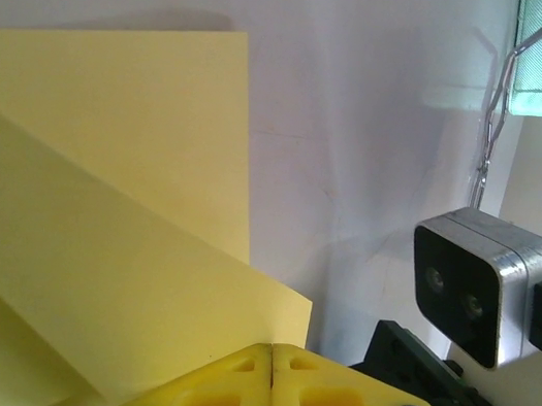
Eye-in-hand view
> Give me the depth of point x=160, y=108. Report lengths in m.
Roughly 0.079 m.
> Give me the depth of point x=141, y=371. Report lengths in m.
Roughly 0.069 m.
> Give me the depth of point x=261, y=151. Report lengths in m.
Roughly 0.114 m.
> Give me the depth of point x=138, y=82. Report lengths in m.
Roughly 0.077 m.
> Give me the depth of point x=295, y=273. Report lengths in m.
Roughly 0.145 m.
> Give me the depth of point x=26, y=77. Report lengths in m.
Roughly 0.062 m.
